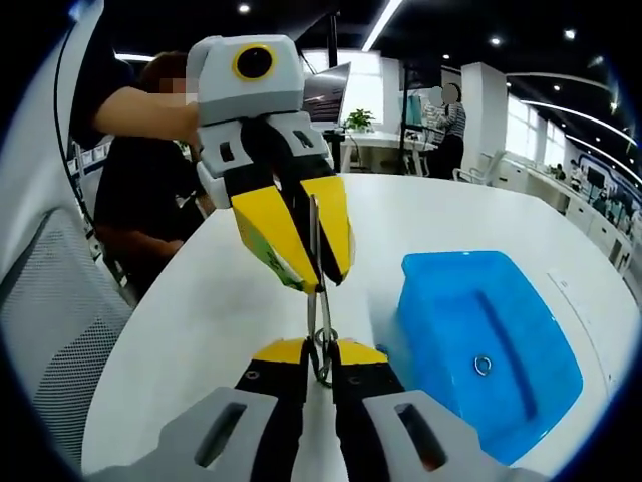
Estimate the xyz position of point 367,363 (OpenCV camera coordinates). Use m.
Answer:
(0.020, 0.051, 0.081)

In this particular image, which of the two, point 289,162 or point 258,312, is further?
point 258,312

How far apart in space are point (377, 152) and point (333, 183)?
108.83 inches

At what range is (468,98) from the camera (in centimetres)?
245.8

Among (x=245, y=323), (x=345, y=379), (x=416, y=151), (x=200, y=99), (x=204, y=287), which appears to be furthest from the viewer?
(x=416, y=151)

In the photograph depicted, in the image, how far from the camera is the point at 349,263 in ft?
0.27

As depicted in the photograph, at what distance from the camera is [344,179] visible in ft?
1.71

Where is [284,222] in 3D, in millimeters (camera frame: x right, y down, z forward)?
(-14, -9, 79)

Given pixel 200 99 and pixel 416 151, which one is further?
pixel 416 151

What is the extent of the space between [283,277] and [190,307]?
0.529 feet

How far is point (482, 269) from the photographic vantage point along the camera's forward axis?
16.3cm

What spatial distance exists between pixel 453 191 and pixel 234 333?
57.4cm

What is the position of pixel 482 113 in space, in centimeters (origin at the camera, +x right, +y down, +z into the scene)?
(269.3, -221.3, 227.4)

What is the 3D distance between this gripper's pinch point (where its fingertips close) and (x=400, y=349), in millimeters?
63

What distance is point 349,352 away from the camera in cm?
9.0

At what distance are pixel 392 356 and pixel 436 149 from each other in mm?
2152

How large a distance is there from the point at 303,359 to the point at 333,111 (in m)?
0.70

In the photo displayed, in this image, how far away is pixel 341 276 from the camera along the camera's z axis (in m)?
0.08

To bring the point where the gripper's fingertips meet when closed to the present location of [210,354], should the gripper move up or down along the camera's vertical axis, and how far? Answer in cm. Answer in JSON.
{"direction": "down", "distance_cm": 2.8}

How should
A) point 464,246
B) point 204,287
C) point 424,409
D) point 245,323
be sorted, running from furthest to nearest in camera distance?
point 464,246
point 204,287
point 245,323
point 424,409

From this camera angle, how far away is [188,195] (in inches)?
28.64

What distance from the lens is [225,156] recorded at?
101 mm

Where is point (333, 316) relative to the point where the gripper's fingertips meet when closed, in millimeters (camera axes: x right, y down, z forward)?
(5, 0, 50)

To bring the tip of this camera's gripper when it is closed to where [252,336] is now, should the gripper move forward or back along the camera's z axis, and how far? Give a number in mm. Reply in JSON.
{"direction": "forward", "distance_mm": 31}

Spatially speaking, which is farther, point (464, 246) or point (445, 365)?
point (464, 246)

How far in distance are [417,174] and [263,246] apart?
2.24m

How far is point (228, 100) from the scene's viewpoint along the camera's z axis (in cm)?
10.5
